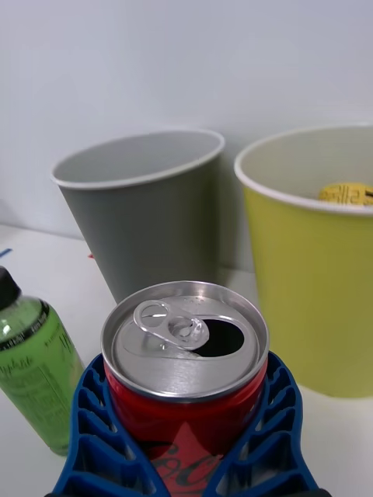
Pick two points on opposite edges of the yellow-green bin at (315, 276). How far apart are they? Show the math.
Physical size ≈ 27.8 cm
Edge pixels: (303, 130), (303, 384)
Size in pixels = 384 - 130 = 254 px
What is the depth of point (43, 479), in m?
0.294
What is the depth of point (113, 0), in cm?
37.9
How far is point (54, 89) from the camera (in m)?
0.491
